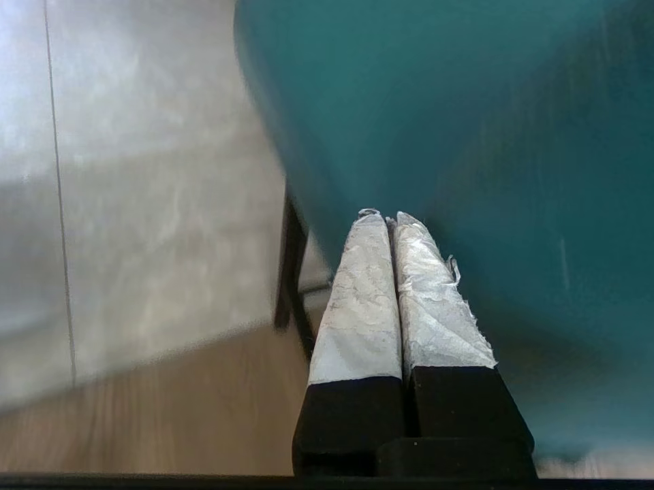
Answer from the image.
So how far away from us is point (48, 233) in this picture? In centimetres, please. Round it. 92 cm.
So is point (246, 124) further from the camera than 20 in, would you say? Yes.
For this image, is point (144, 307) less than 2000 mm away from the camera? Yes.
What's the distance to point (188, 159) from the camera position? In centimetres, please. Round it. 107 cm.
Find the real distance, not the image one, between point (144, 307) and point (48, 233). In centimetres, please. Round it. 28 cm.
